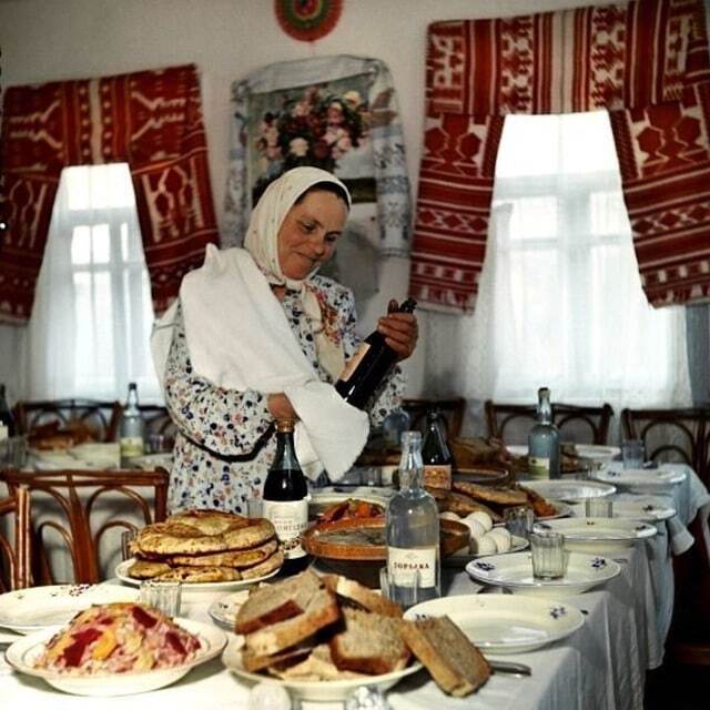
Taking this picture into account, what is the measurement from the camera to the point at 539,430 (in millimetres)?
2916

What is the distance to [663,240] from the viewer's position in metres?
4.37

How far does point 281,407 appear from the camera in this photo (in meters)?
2.21

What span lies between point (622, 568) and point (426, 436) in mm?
617

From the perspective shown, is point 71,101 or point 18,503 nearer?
point 18,503

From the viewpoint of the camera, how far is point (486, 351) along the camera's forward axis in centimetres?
466

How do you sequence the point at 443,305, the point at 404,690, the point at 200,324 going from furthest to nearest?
the point at 443,305 → the point at 200,324 → the point at 404,690

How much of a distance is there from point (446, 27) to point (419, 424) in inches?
67.7

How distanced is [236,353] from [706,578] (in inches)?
69.6

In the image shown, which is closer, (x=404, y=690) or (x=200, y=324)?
(x=404, y=690)

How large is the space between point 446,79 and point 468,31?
0.22 meters

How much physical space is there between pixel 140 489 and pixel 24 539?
0.98 metres

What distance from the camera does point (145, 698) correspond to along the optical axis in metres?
1.18

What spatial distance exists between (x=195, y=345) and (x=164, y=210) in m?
2.94

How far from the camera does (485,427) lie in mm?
4660

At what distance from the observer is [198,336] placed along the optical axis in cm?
235

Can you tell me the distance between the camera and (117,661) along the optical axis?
1.18 m

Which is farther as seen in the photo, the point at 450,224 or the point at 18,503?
the point at 450,224

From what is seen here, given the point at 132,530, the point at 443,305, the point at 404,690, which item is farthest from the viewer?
the point at 443,305

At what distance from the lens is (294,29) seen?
4.98 meters

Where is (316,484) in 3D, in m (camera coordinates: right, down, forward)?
(-0.09, 0.31, 2.63)

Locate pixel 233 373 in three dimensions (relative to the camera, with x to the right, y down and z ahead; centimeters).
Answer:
(-26, 4, 234)

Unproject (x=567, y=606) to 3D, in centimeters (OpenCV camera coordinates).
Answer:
(28, 33, 142)
